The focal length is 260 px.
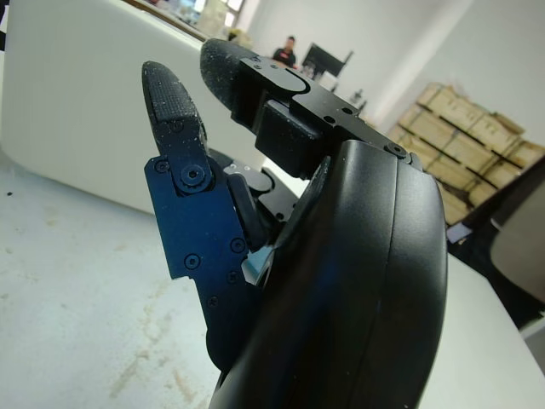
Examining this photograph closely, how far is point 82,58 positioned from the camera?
0.171 metres

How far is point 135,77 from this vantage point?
18.1 centimetres

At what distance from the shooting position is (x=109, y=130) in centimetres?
20.2

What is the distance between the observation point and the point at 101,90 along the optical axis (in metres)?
0.185

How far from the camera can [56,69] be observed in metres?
0.173

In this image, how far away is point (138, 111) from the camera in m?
0.196

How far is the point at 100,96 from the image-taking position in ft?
0.614

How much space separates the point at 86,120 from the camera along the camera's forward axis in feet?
0.642

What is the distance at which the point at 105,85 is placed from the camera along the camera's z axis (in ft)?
0.601
